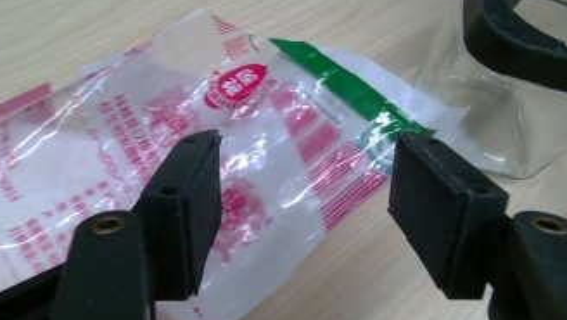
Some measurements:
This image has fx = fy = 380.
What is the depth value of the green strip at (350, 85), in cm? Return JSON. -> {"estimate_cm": 14.5}
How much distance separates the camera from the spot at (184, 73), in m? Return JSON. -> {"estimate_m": 0.157}
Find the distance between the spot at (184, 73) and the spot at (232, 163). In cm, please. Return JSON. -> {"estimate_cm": 4.7}
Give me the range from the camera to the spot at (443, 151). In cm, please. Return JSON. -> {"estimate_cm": 9.3}
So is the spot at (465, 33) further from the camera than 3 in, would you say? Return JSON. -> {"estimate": true}
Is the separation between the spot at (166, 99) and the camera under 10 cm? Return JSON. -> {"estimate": false}
